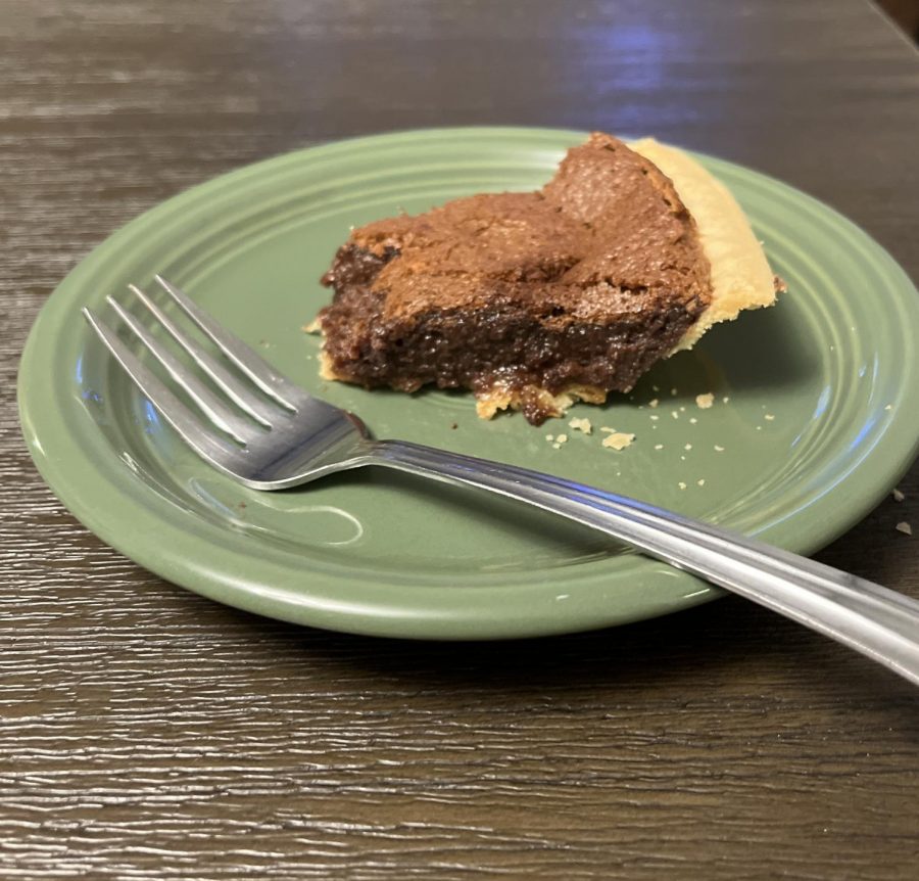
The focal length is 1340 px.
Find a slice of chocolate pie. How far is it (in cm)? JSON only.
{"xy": [544, 284], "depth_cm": 28.1}
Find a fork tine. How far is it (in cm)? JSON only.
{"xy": [162, 397], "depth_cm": 26.7}
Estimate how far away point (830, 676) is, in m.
0.230
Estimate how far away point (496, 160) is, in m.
0.349
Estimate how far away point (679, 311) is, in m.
0.272
